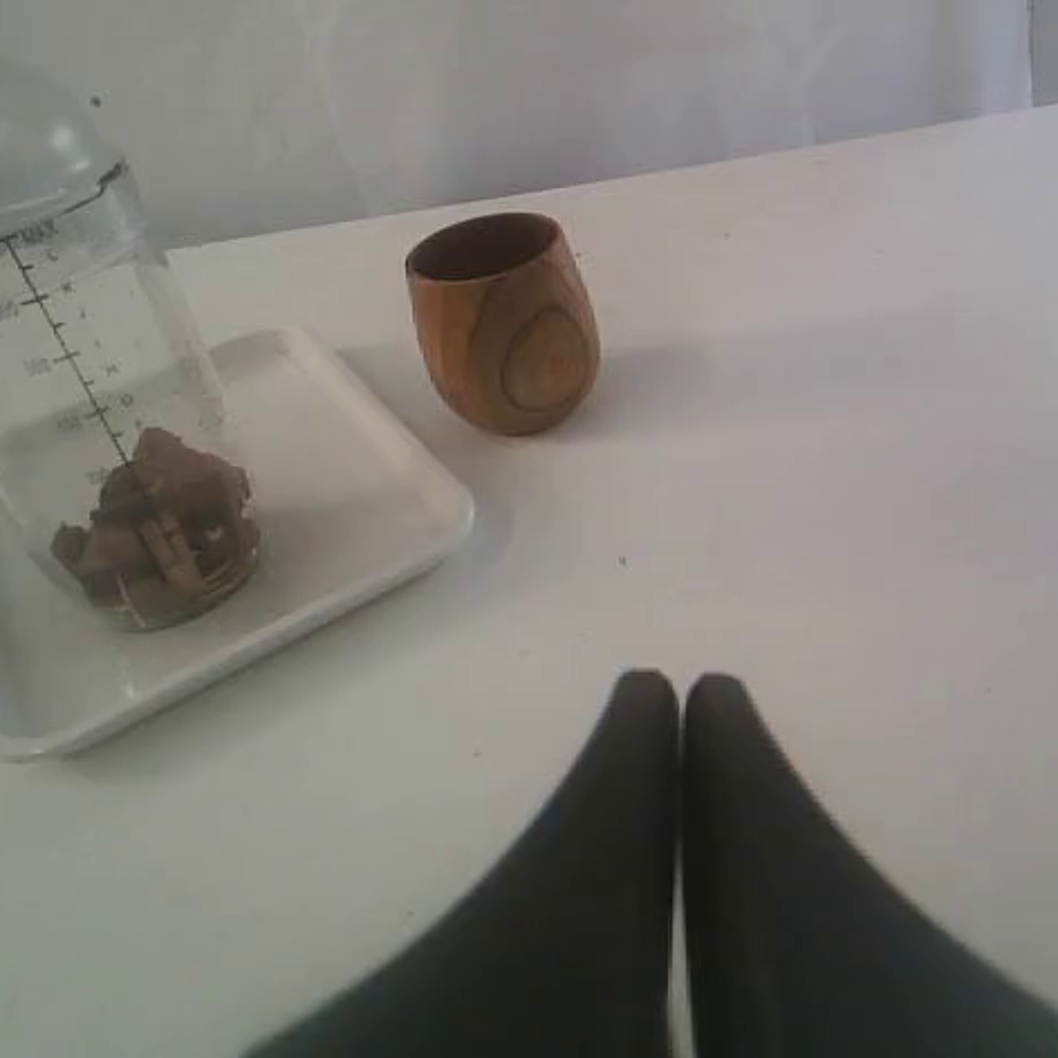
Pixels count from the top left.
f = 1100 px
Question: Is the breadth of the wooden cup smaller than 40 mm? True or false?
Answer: False

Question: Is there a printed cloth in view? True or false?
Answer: False

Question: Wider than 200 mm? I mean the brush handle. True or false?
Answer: Not in view

